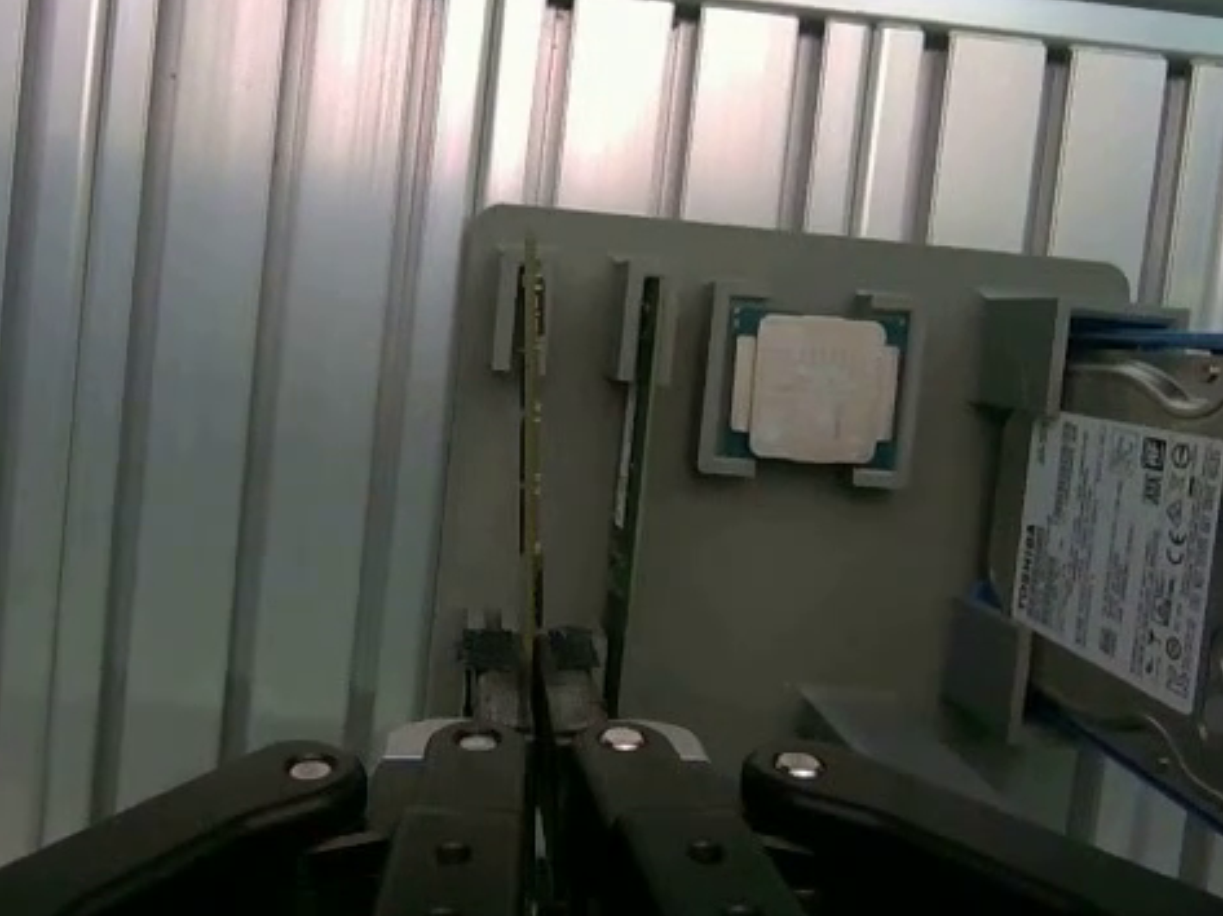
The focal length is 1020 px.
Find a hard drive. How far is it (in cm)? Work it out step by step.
Pixel: (1151, 505)
Opposite edges: (1150, 353), (1150, 777)
Apparent size = 777 - 353 = 424 px
Real size ≈ 10.1 cm
Depth = focal length × real size / apparent size = 1020 × 10.1 / 424 = 24.3 cm
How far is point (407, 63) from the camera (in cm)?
31.6
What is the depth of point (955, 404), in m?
0.314
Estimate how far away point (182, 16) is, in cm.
31.8
